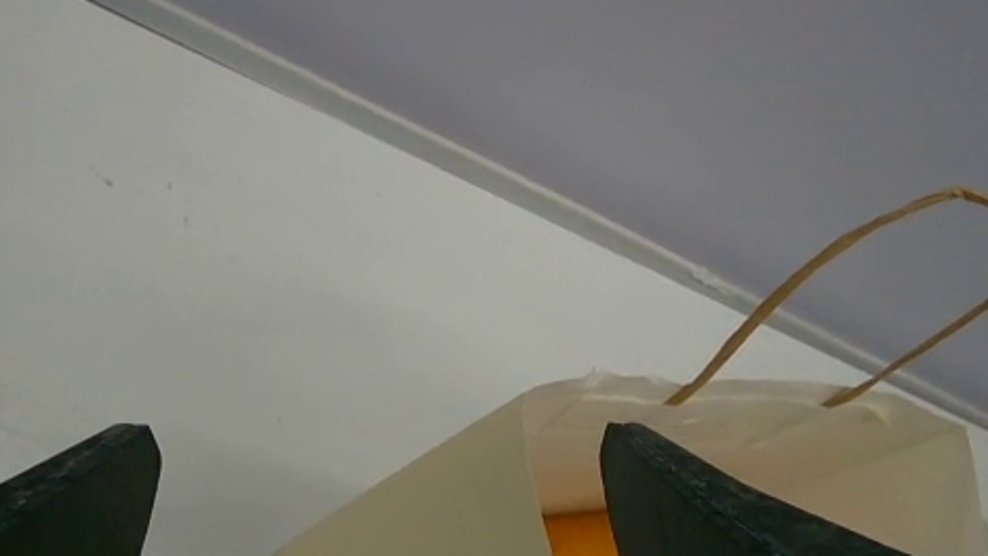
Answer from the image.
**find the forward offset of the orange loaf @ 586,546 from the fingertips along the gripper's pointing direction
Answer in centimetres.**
10.0 centimetres.

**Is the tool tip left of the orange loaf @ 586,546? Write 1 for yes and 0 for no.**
1

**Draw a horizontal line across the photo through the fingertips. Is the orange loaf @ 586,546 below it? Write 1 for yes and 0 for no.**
1.

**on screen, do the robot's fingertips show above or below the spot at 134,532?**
Above.

